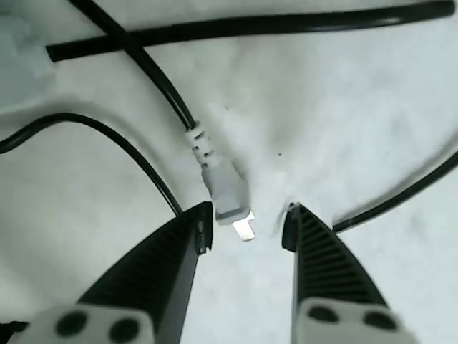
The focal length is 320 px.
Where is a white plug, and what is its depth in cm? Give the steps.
Position in the image: (227, 189)
Endpoints: (206, 187), (239, 175)
Size in the image = √((239 - 206)² + (187 - 175)²) = 35 px
Real size ≈ 1.4 cm
Depth = focal length × real size / size in the image = 320 × 1.4 / 35 = 12.8 cm
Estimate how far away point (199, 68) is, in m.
0.117
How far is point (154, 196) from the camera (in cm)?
15.1
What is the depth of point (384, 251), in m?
0.157
